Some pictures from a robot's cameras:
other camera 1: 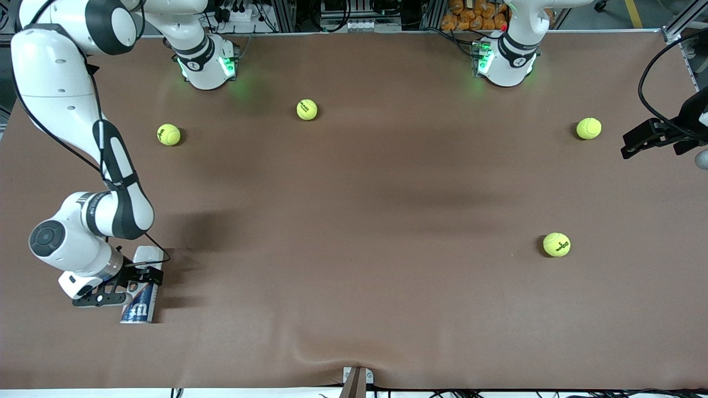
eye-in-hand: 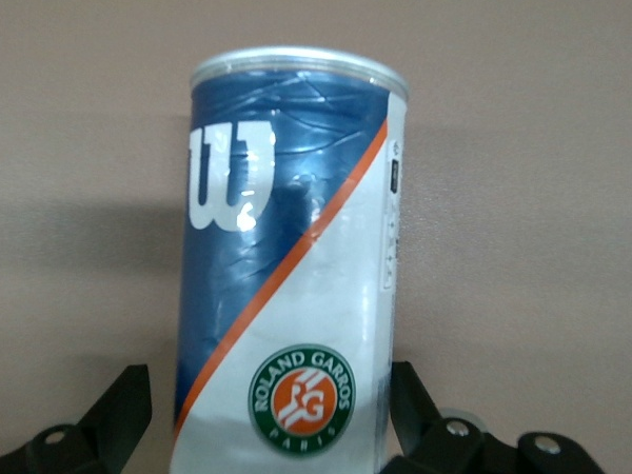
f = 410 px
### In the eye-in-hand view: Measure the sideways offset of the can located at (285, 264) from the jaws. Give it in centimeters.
right 0.7 cm

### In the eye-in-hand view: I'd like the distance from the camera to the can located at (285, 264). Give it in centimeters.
11.0 cm

